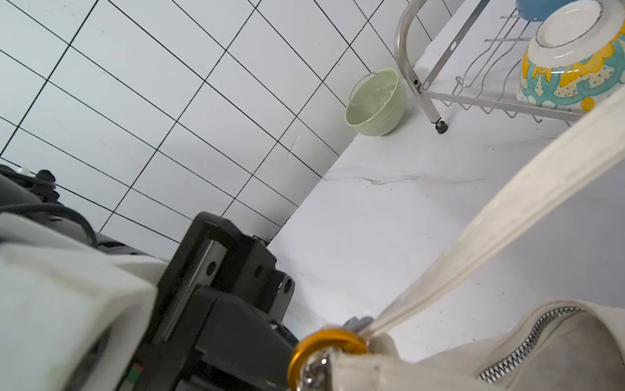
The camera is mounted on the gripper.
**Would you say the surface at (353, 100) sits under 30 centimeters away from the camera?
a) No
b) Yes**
a

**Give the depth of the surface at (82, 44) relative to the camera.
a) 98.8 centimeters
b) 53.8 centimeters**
b

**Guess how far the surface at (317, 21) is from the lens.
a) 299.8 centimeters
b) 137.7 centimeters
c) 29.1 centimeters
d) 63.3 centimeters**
d

